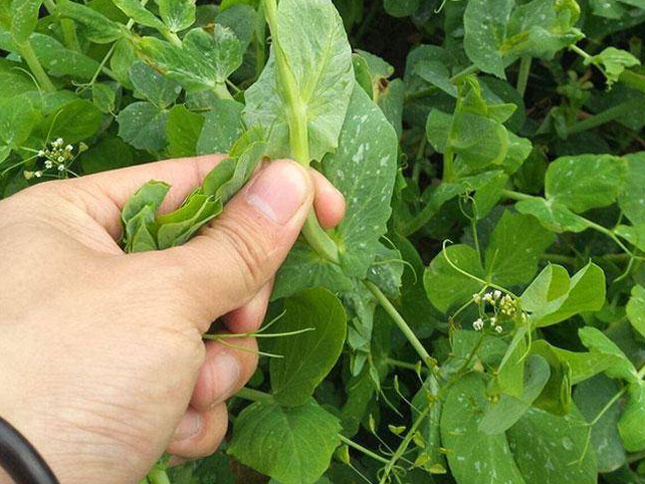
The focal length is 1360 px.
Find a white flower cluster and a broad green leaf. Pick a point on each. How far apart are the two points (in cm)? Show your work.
White flower cluster: pixel (55, 158), depth ~ 52.6 cm
Broad green leaf: pixel (363, 181), depth ~ 47.3 cm
Gap across the image ~ 11.8 cm
Depth gap = 52.6 - 47.3 = 5.3 cm
Total distance = sqrt(gap across the image**2 + depth gap**2) = sqrt(11.8**2 + 5.3**2) = 12.9 cm
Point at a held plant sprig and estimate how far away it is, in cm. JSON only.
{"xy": [282, 65], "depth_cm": 43.8}
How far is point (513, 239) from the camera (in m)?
0.518
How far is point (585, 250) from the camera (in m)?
0.576
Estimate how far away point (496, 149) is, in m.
0.522
